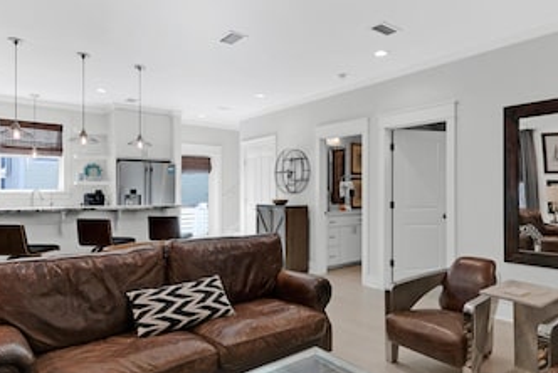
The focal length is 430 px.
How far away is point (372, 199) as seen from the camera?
5.51 m

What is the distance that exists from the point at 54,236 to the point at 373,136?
497 centimetres

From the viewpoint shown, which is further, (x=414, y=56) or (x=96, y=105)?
(x=96, y=105)

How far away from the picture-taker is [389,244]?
5263 millimetres

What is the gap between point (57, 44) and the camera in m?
4.76

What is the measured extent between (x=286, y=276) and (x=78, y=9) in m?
2.81

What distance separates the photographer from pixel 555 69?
12.0 feet

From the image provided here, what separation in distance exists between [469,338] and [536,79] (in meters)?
2.62

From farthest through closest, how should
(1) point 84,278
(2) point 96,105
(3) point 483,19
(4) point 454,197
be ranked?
(2) point 96,105 → (4) point 454,197 → (3) point 483,19 → (1) point 84,278

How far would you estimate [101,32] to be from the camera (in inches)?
173

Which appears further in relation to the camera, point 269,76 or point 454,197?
point 269,76

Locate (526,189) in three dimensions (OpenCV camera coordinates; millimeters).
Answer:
(2316, 36, 3775)

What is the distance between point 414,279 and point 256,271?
1.19 metres

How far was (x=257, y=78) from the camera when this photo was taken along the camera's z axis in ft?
18.9

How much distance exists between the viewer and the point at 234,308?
9.79 ft

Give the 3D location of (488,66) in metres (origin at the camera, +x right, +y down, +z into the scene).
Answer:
(2.10, -1.17, 4.18)

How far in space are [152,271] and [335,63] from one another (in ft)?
10.9

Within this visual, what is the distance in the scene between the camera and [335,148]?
697cm

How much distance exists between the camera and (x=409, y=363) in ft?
9.74

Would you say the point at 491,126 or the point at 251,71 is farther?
the point at 251,71

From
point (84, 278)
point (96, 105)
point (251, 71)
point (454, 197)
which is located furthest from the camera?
point (96, 105)

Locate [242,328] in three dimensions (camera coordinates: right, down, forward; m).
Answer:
(-0.20, 0.86, 2.52)

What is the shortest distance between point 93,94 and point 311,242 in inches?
159
